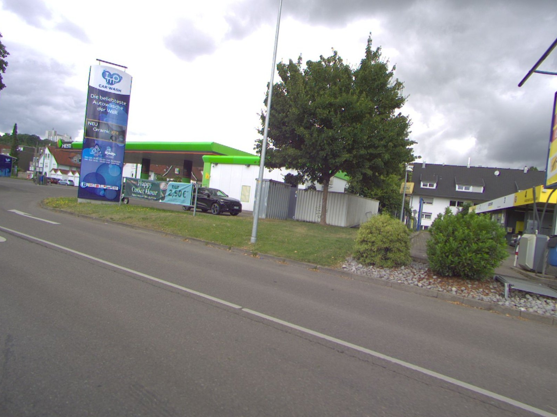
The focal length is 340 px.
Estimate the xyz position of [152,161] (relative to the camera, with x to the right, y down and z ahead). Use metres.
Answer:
(-15.50, -5.63, 43.51)

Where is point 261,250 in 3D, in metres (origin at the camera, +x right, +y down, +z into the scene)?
(-0.51, 1.21, 10.37)

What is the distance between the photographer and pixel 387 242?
344 inches

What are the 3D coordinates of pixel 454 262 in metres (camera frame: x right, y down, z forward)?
(4.03, 1.19, 7.62)

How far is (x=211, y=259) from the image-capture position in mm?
8875

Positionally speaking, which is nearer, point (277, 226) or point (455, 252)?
point (455, 252)

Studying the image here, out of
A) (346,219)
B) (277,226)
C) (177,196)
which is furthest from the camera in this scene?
(346,219)

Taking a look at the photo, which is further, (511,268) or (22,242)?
(511,268)

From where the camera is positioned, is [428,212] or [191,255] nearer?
[191,255]

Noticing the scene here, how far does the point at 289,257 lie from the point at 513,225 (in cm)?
2294

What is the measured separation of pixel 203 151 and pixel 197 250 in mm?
21257

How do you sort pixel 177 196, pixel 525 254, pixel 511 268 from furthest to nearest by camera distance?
pixel 177 196 → pixel 511 268 → pixel 525 254

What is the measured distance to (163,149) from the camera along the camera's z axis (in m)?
33.3

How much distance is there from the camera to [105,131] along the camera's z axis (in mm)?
19882

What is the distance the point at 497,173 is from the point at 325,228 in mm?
58364

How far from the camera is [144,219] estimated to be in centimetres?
1447

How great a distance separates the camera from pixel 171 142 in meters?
32.6

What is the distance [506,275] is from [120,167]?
63.9 ft

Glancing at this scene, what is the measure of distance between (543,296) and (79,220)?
1583 cm

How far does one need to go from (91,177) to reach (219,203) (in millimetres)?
7105

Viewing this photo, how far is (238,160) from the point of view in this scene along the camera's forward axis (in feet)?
90.8

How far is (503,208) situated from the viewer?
23.3 m

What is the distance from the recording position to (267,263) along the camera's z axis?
9247mm
